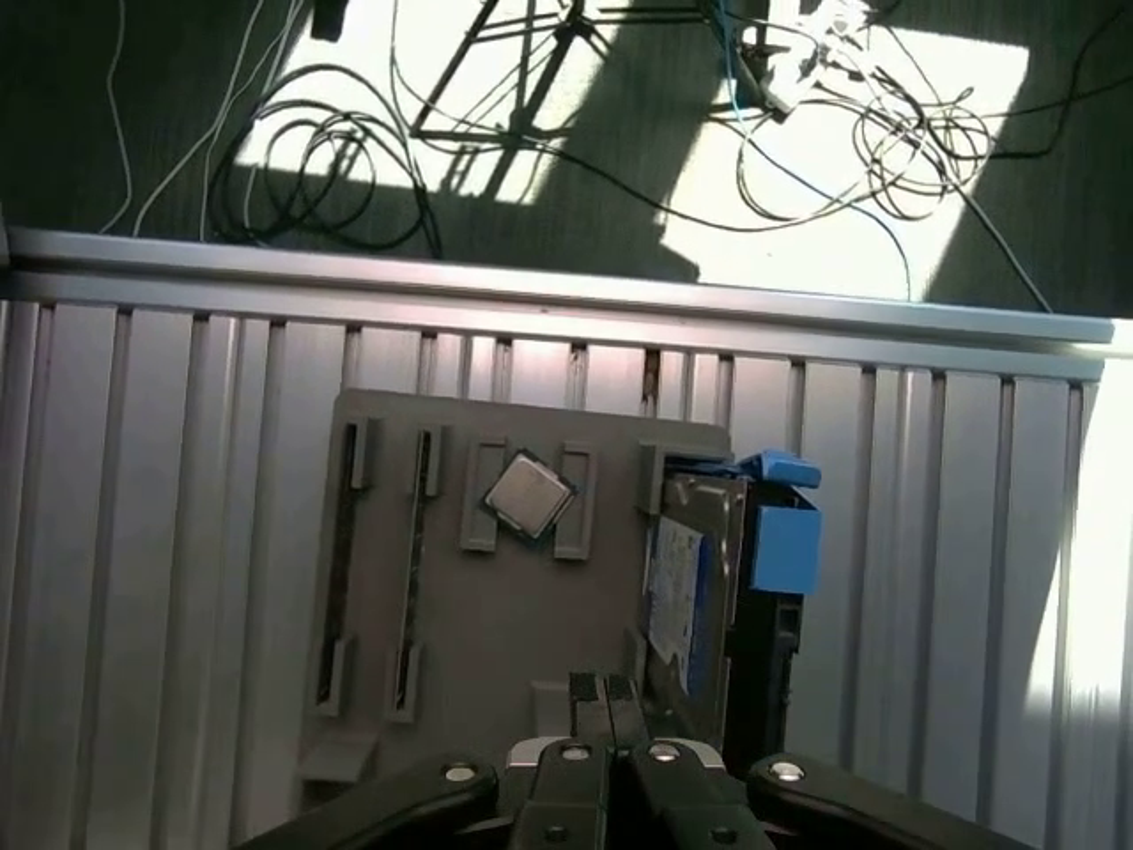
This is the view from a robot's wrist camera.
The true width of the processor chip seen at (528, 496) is 3.6 cm.
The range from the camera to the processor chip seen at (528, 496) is 35.2 cm.
